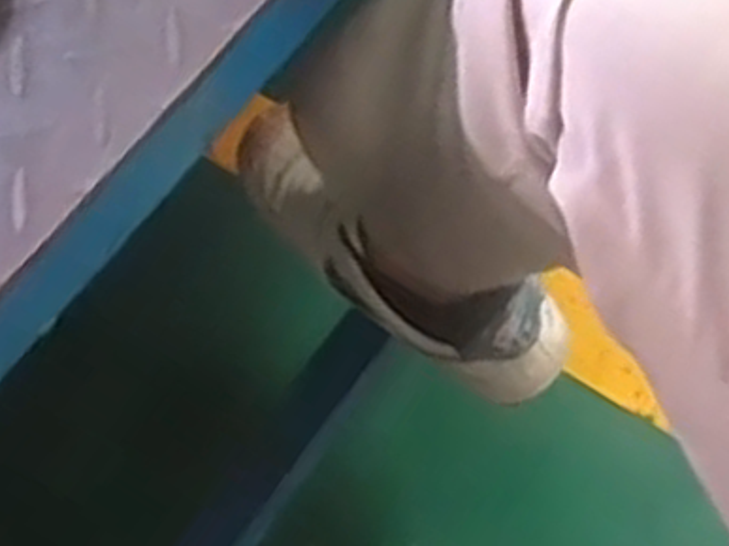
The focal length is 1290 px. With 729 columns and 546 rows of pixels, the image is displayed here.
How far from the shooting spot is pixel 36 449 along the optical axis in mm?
936

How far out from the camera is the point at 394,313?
0.801 meters

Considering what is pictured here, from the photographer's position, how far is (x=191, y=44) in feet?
1.517

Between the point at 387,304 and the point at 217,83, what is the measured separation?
0.340m

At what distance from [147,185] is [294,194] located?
1.242ft

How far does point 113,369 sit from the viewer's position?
0.970m

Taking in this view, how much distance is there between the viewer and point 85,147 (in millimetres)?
442

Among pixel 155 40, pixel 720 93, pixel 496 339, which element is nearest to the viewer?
pixel 720 93

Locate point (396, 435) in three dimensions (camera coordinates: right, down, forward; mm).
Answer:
(26, 125, 1010)

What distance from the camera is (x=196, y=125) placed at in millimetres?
478

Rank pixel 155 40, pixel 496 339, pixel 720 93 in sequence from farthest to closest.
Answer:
pixel 496 339 → pixel 155 40 → pixel 720 93

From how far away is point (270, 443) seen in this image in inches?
39.36

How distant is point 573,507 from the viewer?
97.5 cm

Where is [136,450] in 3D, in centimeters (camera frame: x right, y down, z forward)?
(-16.4, 12.8, 96.7)

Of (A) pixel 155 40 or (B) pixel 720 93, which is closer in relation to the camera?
(B) pixel 720 93

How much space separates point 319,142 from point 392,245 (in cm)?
8.5

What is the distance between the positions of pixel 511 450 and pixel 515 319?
0.837 ft

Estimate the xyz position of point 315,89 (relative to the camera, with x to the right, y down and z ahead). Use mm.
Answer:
(-25, -95, 668)

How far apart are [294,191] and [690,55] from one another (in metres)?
0.495

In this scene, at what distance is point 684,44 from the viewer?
14.65 inches

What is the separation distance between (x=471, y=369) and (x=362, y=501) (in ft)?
0.794

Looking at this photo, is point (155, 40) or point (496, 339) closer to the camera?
point (155, 40)
